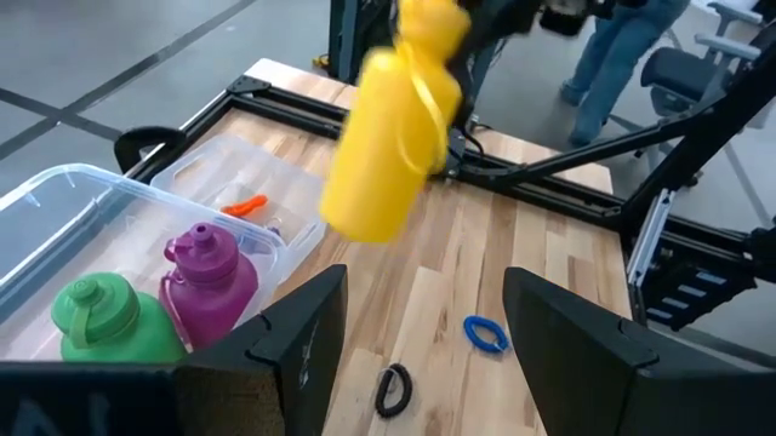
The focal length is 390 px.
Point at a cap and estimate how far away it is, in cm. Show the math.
Pixel: (95, 308)
Edges: (80, 278), (109, 336)
Size in the image = sqrt((109 - 80)^2 + (336 - 278)^2) = 65 px
Actual size ≈ 4.4 cm
Depth = focal length * actual size / size in the image = 390 * 4.4 / 65 = 26.4 cm
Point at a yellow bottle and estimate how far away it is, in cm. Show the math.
Pixel: (392, 149)
Edges: (353, 104), (447, 134)
Size in the image = sqrt((447 - 353)^2 + (134 - 104)^2) = 99 px
Actual size ≈ 7.0 cm
Depth = focal length * actual size / size in the image = 390 * 7.0 / 99 = 27.6 cm
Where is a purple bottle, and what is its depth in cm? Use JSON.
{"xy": [209, 288], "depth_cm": 31.9}
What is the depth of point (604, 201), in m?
0.694
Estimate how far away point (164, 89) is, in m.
2.082
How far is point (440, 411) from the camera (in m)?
0.434
